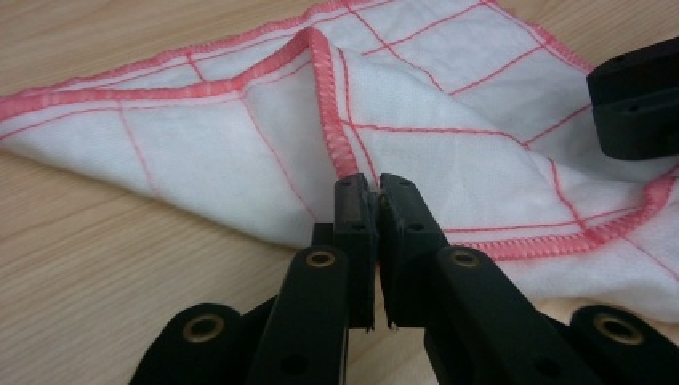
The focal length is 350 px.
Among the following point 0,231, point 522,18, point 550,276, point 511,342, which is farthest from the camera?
point 522,18

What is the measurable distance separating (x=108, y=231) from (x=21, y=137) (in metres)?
0.053

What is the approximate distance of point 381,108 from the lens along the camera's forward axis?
0.131 meters

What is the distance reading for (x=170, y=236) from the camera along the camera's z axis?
0.129 metres

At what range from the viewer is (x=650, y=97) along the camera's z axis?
123mm

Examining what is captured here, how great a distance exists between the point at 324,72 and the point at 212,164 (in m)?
0.057

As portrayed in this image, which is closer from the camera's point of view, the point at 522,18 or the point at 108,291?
the point at 108,291

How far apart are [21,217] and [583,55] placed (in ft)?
0.947

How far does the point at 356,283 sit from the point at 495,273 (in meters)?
0.029

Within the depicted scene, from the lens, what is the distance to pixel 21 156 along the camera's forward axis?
14.0 cm

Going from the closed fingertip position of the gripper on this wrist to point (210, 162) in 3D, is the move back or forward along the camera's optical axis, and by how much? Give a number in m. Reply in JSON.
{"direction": "forward", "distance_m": 0.024}

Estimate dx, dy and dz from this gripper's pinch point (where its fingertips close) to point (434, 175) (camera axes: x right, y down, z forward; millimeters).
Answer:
(23, -13, 6)

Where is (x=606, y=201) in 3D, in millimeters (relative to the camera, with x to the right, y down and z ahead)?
(96, 3, 124)

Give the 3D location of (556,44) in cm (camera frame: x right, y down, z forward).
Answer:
(13.1, -9.0, 20.8)

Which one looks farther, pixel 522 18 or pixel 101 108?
pixel 522 18

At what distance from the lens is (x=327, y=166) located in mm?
126

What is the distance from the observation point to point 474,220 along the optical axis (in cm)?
11.3

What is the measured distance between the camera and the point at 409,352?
0.376 ft

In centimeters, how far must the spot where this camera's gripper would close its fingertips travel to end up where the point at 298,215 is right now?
2.5

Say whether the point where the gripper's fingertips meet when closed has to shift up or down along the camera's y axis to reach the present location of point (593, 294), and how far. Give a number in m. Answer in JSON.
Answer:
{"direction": "down", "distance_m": 0.023}

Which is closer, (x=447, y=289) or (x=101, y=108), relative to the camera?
(x=447, y=289)

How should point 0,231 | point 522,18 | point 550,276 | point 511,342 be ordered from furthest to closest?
1. point 522,18
2. point 0,231
3. point 550,276
4. point 511,342

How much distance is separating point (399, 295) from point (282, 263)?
0.181ft

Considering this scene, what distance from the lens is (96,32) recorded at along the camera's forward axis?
0.183 meters

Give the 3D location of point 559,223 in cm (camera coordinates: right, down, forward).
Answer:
(7.4, 1.0, 11.5)

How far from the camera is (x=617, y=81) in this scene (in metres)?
0.131

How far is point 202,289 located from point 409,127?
9.3cm
